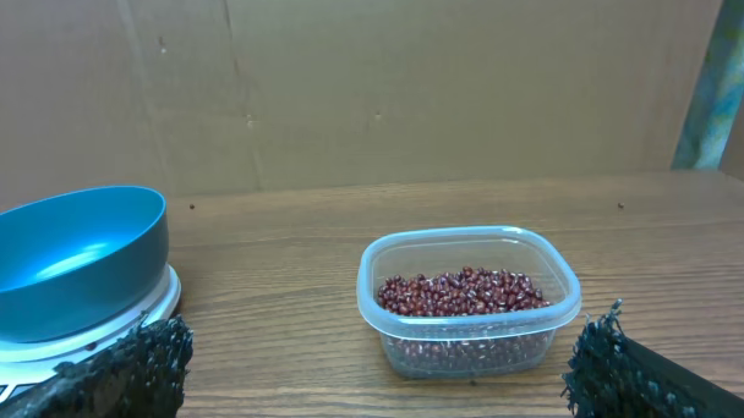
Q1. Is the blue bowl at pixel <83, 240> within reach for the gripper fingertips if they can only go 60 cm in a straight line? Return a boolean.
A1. true

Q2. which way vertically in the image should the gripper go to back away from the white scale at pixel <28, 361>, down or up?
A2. up

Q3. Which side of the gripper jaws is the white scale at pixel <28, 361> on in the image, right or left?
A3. left

